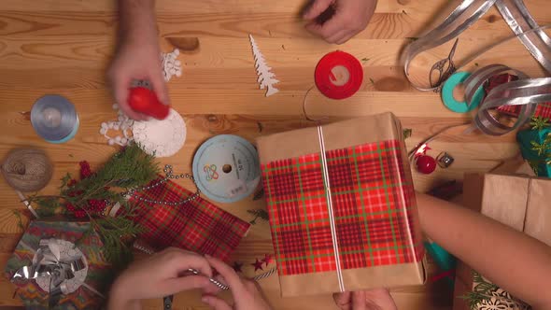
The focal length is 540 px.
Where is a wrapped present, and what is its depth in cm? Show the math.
Pixel: (342, 206)
Edge pixels: (321, 126), (362, 288)
Size in pixels = sqrt((362 - 321)^2 + (288 - 126)^2) = 167 px
Real size ≈ 20.3 cm
Depth = focal length * real size / size in pixels = 540 * 20.3 / 167 = 65.6 cm
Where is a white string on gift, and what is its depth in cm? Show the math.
Pixel: (331, 210)
Edge pixels: (317, 126), (342, 290)
Size in pixels = sqrt((342 - 317)^2 + (290 - 126)^2) = 166 px
Real size ≈ 20.2 cm
Depth = focal length * real size / size in pixels = 540 * 20.2 / 166 = 65.7 cm
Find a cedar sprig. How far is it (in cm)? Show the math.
Pixel: (109, 190)
Edge pixels: (77, 240), (153, 156)
Size in pixels = sqrt((153 - 77)^2 + (240 - 156)^2) = 113 px
Real size ≈ 20.1 cm
Depth = focal length * real size / size in pixels = 540 * 20.1 / 113 = 96.1 cm
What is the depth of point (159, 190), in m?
0.971
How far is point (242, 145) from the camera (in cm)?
96.1
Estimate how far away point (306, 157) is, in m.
0.657
